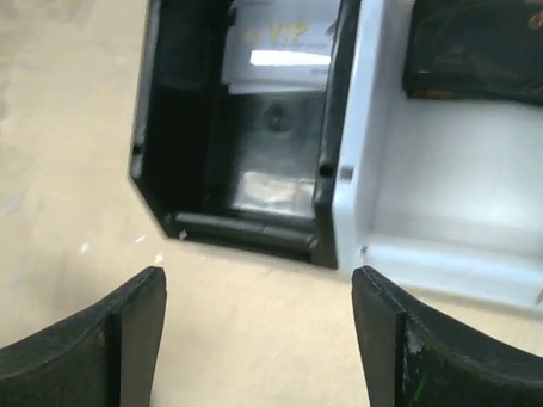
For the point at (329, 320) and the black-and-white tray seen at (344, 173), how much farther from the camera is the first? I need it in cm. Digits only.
8.0
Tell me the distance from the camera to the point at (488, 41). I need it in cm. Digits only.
26.1
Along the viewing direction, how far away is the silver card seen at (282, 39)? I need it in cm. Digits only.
31.9
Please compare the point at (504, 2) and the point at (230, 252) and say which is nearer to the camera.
point at (504, 2)
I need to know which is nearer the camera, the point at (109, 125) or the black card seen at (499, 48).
black card seen at (499, 48)
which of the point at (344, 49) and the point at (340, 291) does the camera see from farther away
point at (340, 291)
